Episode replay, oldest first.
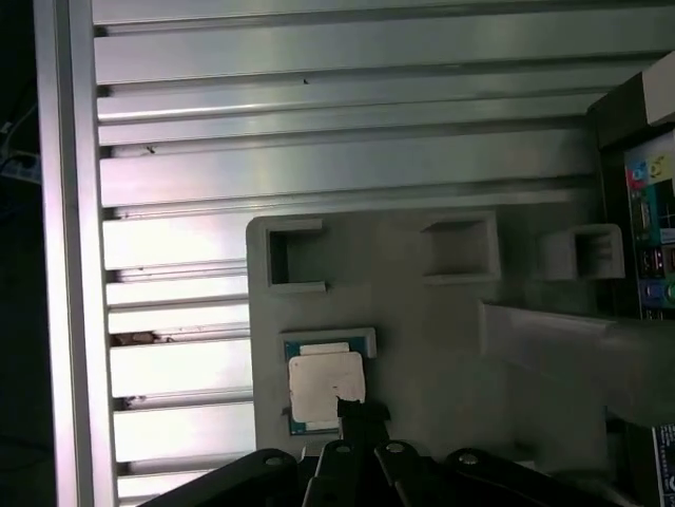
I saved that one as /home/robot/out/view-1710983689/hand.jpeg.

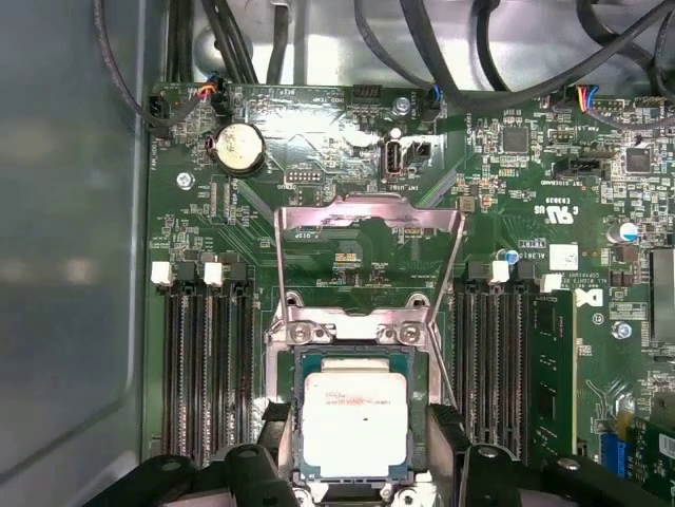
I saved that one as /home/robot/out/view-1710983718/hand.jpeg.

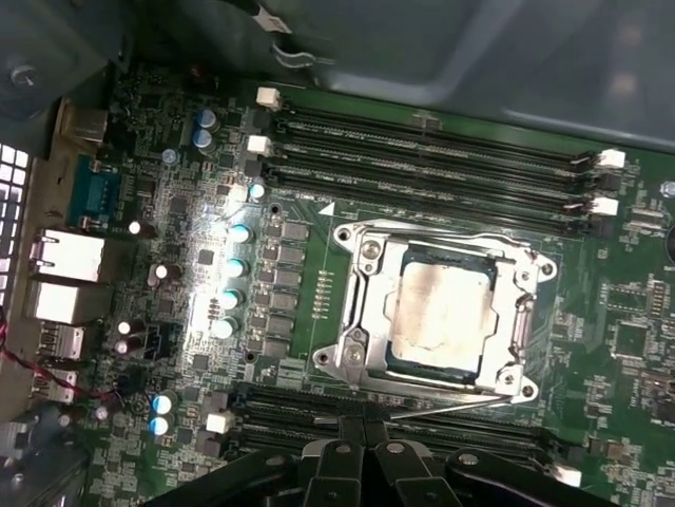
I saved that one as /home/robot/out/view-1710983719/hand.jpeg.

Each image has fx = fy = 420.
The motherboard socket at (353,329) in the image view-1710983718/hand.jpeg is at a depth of 17.9cm.
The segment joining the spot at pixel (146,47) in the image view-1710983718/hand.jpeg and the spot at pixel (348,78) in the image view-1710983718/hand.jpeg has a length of 9.1cm.
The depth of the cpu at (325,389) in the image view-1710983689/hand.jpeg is 24.0cm.
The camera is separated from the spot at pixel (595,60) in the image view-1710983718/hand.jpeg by 17.7cm.
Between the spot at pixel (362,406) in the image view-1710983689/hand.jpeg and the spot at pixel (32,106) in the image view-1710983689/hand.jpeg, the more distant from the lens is the spot at pixel (32,106) in the image view-1710983689/hand.jpeg.
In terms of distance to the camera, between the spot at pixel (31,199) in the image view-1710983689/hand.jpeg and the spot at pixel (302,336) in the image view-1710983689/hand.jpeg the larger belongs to the spot at pixel (31,199) in the image view-1710983689/hand.jpeg.
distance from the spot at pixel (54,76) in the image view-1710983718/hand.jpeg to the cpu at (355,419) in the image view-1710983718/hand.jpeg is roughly 15.9cm
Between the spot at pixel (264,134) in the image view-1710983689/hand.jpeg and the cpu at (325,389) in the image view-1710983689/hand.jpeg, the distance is 16.2cm.
